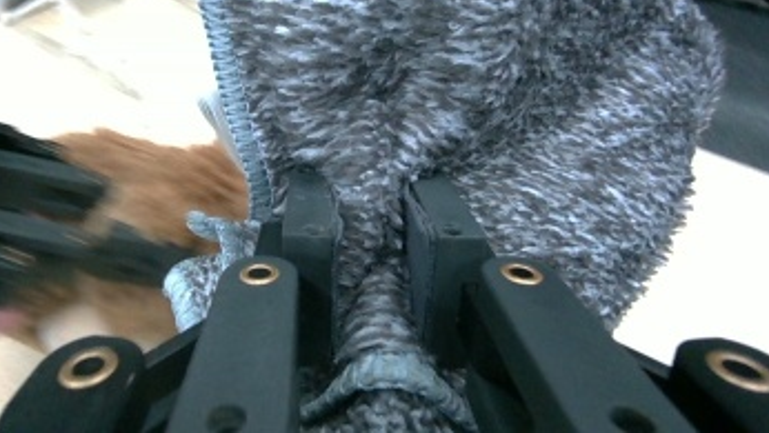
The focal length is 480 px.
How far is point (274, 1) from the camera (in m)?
0.086
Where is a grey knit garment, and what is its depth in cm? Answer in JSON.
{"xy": [465, 38], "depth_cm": 9.1}
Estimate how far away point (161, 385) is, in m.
0.065
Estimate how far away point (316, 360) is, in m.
0.079
